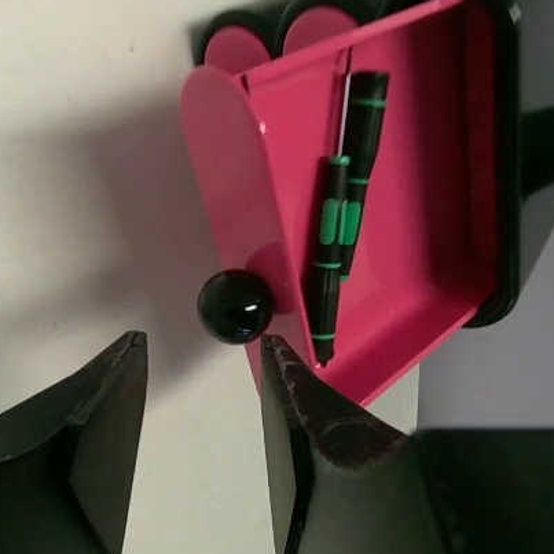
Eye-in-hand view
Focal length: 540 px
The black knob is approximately 30 mm in width.
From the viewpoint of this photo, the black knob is 211 mm away.
